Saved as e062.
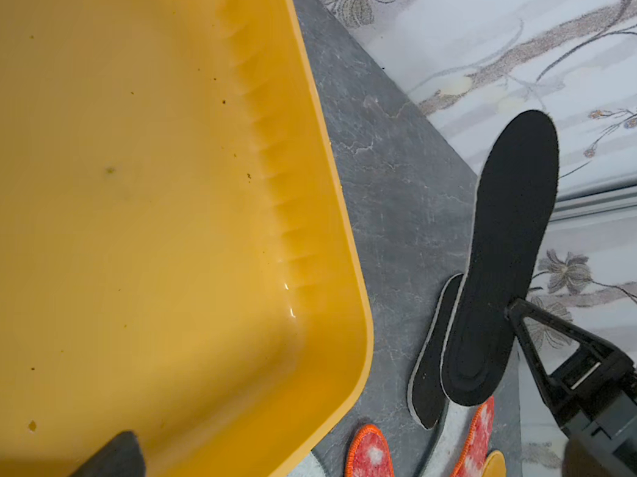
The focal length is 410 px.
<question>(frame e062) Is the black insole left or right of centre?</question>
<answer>Right</answer>
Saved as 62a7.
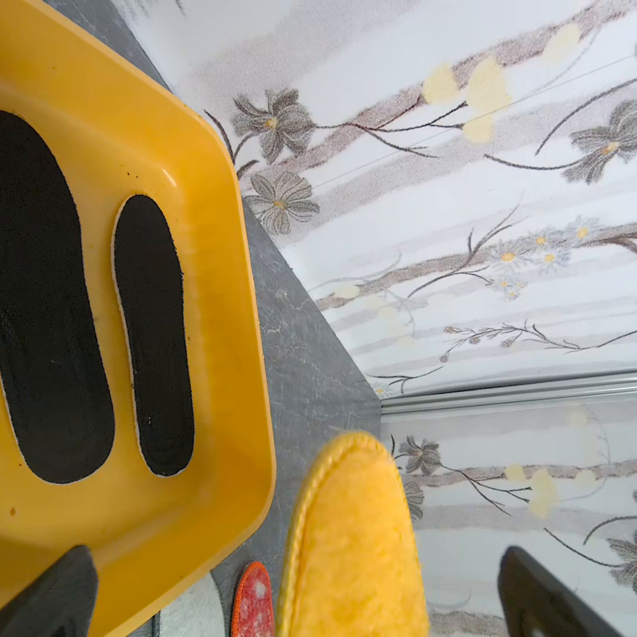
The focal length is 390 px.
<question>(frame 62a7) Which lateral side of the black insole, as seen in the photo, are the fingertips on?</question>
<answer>Right</answer>
